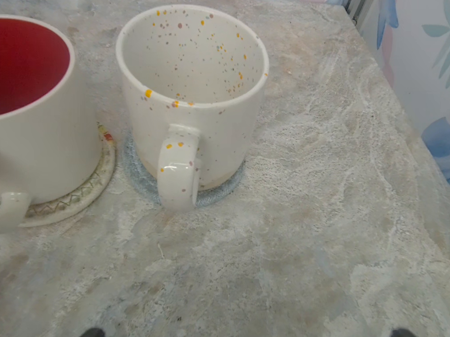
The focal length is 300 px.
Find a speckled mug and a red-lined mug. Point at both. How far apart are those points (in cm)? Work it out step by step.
Speckled mug: pixel (213, 117), depth ≈ 15.9 cm
Red-lined mug: pixel (29, 140), depth ≈ 16.1 cm
Offset in the image plane ≈ 10.0 cm
Depth offset = 16.1 − 15.9 = 0.2 cm
Straight-line distance = √(offset in the image plane² + depth offset²) = √(10.0² + 0.2²) = 10.0 cm
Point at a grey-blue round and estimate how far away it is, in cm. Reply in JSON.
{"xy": [221, 190], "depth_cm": 23.8}
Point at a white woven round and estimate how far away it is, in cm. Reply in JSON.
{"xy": [75, 200], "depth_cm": 21.3}
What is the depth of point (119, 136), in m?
0.256
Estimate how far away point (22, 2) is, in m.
0.332
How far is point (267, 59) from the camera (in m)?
0.182
